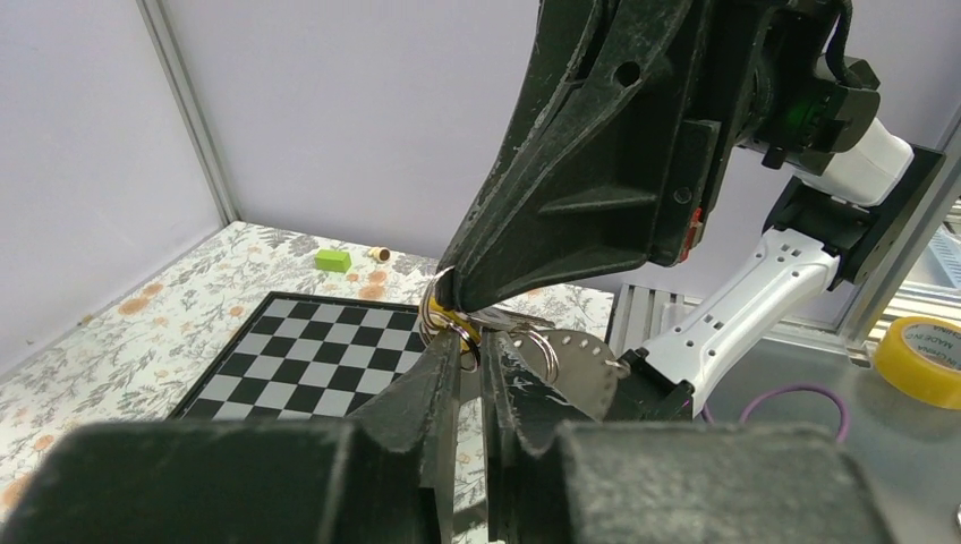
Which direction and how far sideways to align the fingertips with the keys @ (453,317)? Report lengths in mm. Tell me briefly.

Should be 6 mm to the left.

